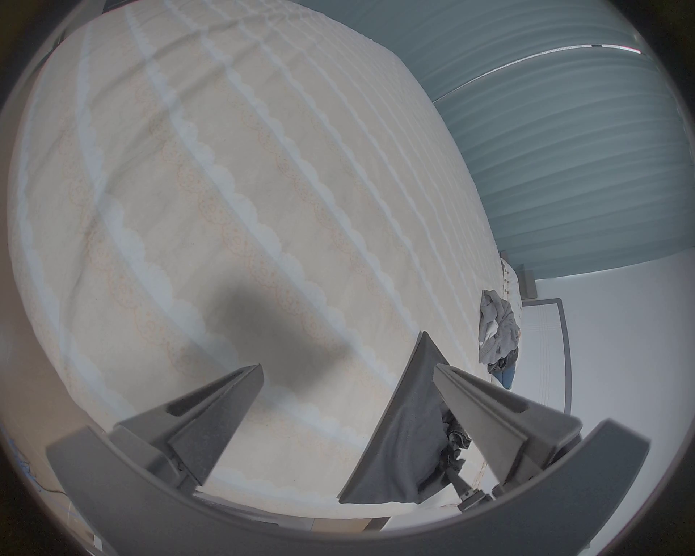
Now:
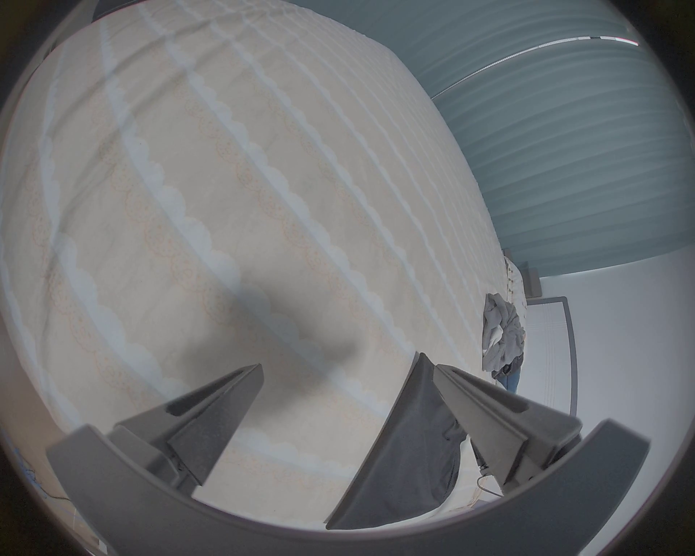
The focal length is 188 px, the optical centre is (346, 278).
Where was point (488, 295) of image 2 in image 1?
[484, 292]
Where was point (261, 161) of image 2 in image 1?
[295, 153]
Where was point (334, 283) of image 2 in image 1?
[354, 262]
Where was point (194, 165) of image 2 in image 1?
[240, 151]
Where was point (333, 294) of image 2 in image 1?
[353, 270]
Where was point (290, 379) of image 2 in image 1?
[318, 340]
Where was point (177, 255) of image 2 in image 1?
[228, 223]
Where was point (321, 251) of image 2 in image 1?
[344, 233]
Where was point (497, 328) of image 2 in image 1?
[493, 322]
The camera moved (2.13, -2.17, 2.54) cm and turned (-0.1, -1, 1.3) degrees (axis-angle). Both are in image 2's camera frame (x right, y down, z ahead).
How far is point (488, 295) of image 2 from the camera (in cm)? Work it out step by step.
Same point in image 1: (484, 292)
Lens distortion: too large to triangulate
Depth by eye ≈ 50.6 cm
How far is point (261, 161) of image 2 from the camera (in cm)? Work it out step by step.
Same point in image 1: (295, 153)
Lens distortion: too large to triangulate
Depth by eye ≈ 13.0 cm
